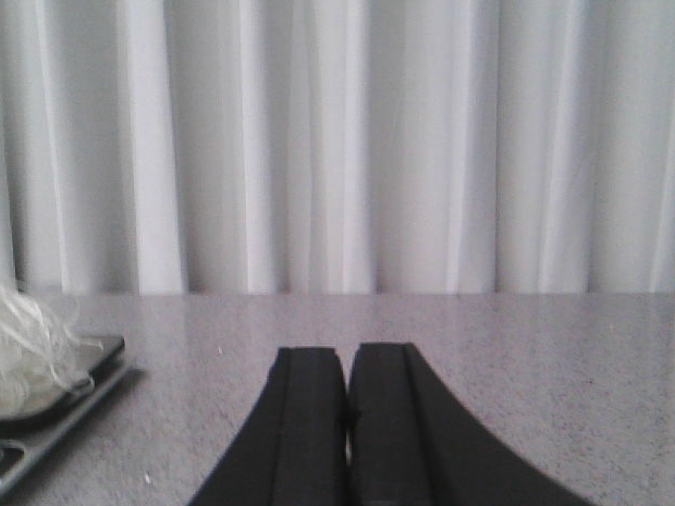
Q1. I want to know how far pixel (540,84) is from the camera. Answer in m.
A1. Maybe 0.695 m.

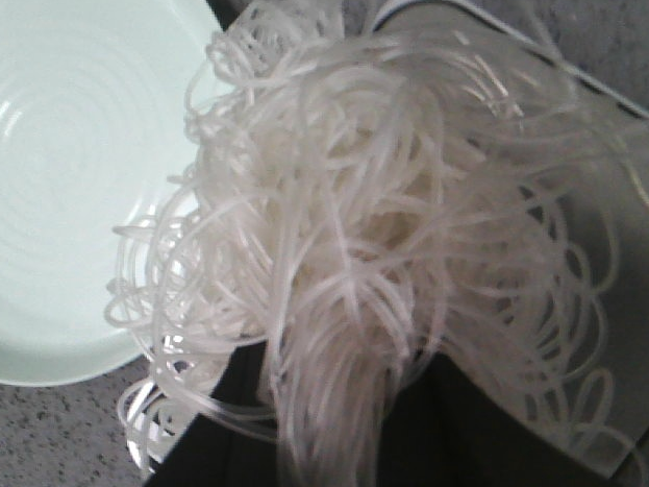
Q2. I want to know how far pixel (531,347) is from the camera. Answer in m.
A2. Maybe 0.179 m.

